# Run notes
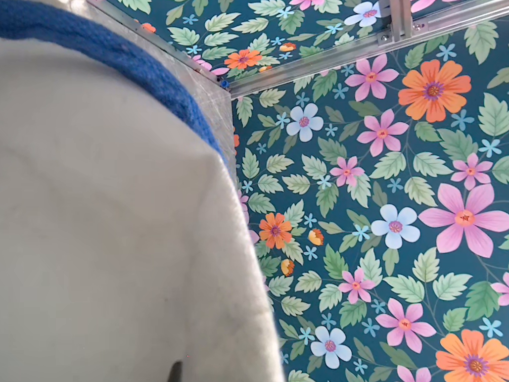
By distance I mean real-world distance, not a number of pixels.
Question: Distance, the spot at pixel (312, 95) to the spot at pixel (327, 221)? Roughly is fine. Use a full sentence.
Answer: The direct distance between the spot at pixel (312, 95) and the spot at pixel (327, 221) works out to 0.29 m.

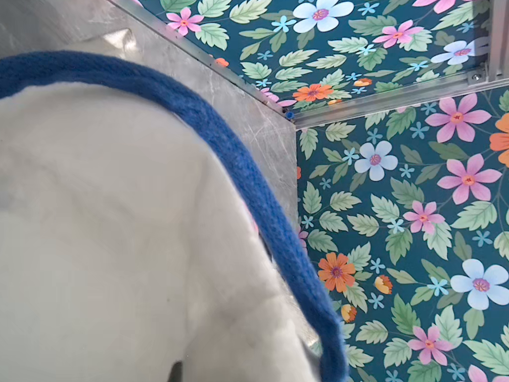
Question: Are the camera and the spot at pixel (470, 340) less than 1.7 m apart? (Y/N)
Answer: Y

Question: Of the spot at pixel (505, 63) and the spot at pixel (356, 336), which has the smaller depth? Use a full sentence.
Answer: The spot at pixel (505, 63) and the spot at pixel (356, 336) differ in depth, and the closer of them is the spot at pixel (505, 63).

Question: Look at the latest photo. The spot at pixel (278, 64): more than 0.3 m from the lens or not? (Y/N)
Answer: Y

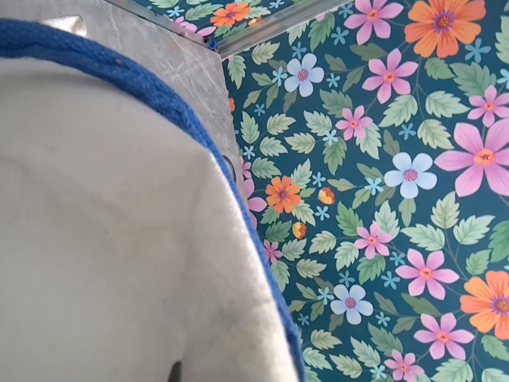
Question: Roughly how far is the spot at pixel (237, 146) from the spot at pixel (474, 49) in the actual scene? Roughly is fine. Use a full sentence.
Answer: The vector from the spot at pixel (237, 146) to the spot at pixel (474, 49) has a length of 0.48 m.

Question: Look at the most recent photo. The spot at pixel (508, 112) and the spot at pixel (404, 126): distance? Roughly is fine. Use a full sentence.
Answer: The distance from the spot at pixel (508, 112) to the spot at pixel (404, 126) is 0.16 m.

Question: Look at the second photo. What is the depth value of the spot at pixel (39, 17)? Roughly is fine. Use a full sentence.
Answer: From the lens, the spot at pixel (39, 17) is about 0.32 m away.

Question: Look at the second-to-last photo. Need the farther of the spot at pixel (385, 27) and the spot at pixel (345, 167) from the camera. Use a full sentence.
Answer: Comparing the spot at pixel (385, 27) with the spot at pixel (345, 167), the object at greater depth is the spot at pixel (345, 167).

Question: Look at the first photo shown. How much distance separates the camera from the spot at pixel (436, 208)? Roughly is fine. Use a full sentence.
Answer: Measured from the camera, the spot at pixel (436, 208) is 0.75 m away.

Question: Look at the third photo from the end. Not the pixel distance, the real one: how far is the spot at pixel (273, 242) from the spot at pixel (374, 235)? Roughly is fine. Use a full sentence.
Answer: The straight-line distance between the spot at pixel (273, 242) and the spot at pixel (374, 235) is 0.24 m.

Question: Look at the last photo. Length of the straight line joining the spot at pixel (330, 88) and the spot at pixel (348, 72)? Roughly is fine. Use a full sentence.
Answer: The actual distance between the spot at pixel (330, 88) and the spot at pixel (348, 72) is close to 0.05 m.

